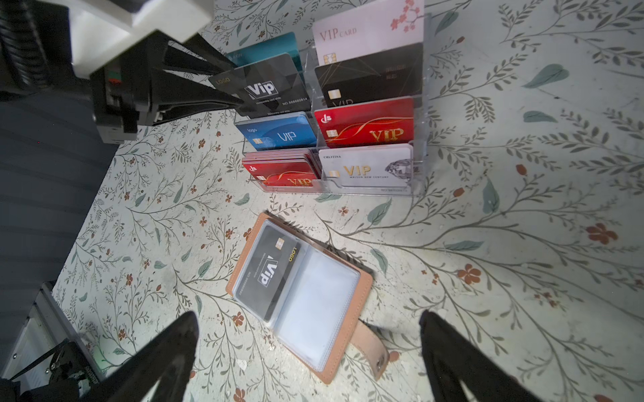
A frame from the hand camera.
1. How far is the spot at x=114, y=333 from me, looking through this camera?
36.7 centimetres
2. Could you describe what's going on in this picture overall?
A black gripper with a white part is at a dark VIP card beside a clear rack filled with colorful cards. Below the rack, a tan-edged holder with a strap lies open with another card tucked in it. Everything rests on a pale surface decorated with leaves and small reddish flowers.
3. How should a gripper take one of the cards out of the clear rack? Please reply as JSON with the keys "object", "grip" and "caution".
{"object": "card in the clear rack", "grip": "pinch the exposed upper part across its thin faces and lift it straight out", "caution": "use light force so the card doesn't bend and the rack doesn't tip"}
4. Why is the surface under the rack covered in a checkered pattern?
It isn't checkered; it has a floral pattern.
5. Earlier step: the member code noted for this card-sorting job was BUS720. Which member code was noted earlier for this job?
The member code noted earlier was BUS720.
